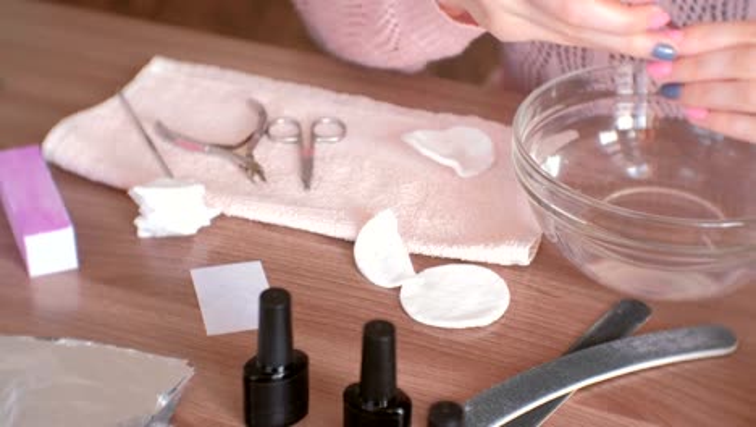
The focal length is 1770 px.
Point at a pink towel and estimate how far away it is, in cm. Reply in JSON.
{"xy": [335, 175], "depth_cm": 112.0}
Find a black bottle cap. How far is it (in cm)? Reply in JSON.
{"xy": [378, 363], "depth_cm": 88.9}
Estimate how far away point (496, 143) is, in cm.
115.7
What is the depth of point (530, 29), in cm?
107.8
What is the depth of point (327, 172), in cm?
112.4
